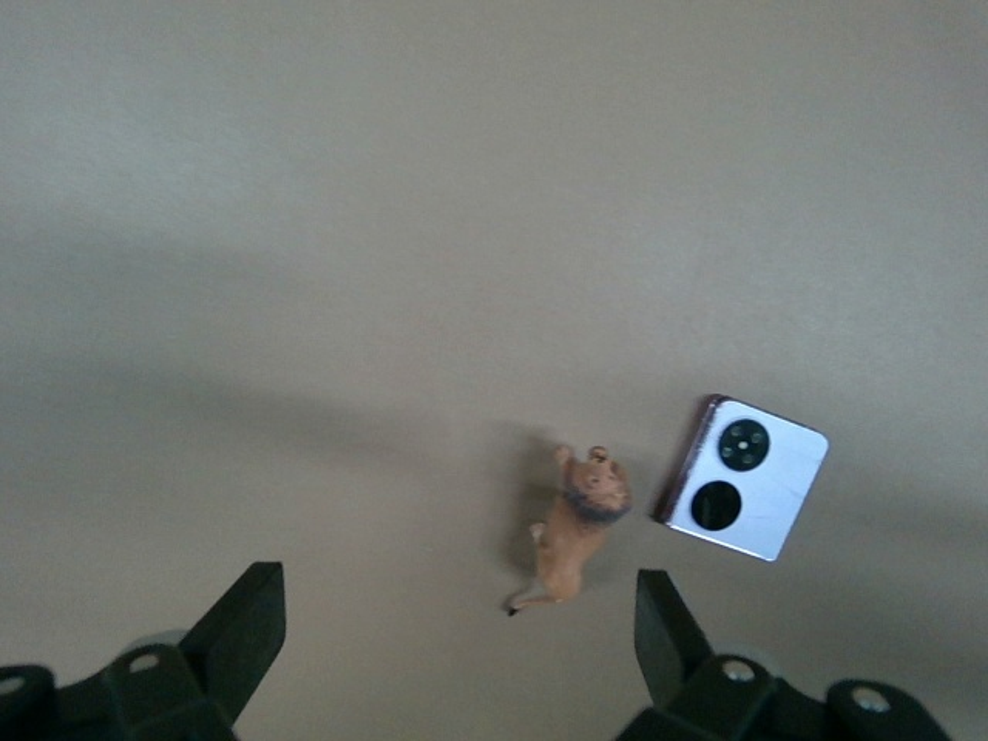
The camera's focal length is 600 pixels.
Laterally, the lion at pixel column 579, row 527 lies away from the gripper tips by 2.0 inches to the right.
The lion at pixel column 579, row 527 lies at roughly 12.0 inches from the camera.
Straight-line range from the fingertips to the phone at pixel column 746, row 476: 9.6 inches.
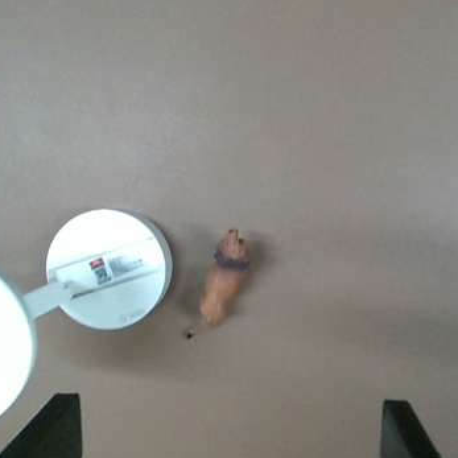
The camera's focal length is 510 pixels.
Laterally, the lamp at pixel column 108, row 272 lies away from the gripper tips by 5.7 inches to the left.
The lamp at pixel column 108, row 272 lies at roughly 20.0 inches from the camera.
